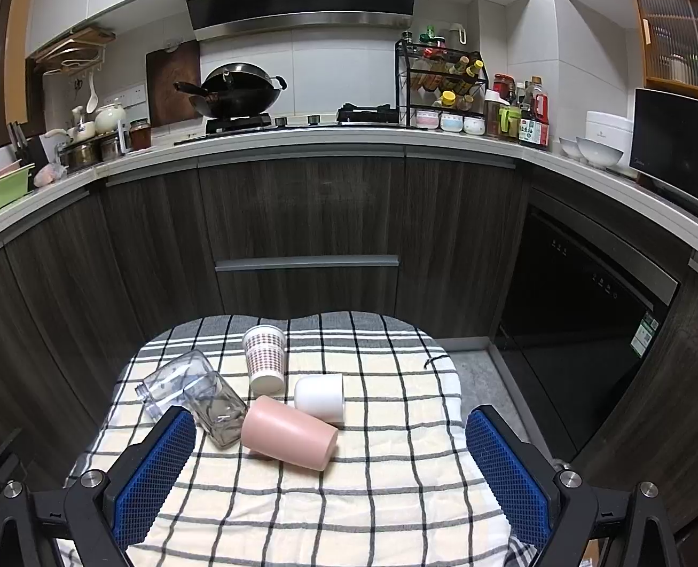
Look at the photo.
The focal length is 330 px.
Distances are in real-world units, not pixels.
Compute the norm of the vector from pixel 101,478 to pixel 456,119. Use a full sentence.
Measured in 3D, the distance from pixel 101,478 to pixel 456,119 is 1.312 meters.
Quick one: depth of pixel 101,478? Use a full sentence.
Seen from the camera, pixel 101,478 lies at a depth of 0.056 meters.
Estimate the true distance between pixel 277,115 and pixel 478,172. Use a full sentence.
A straight line from pixel 277,115 to pixel 478,172 would be 0.898 meters long.
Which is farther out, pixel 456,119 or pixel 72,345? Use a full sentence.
Comparing how far pixel 456,119 and pixel 72,345 are from the camera, the farther is pixel 456,119.
